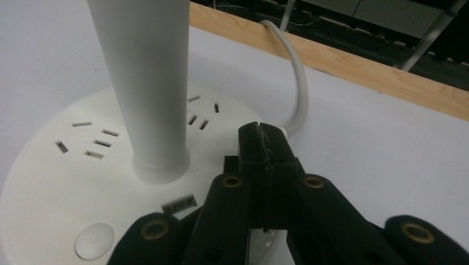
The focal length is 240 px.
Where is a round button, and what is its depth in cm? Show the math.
Pixel: (95, 241)
Edge pixels: (75, 241), (113, 241)
Apparent size = 113 − 75 = 38 px
Physical size ≈ 1.2 cm
Distance = focal length × physical size / apparent size = 240 × 1.2 / 38 = 7.6 cm
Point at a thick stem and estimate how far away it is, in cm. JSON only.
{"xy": [149, 83], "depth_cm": 6.4}
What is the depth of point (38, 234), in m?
0.08
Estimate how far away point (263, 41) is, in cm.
29.3
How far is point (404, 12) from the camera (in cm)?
135.8
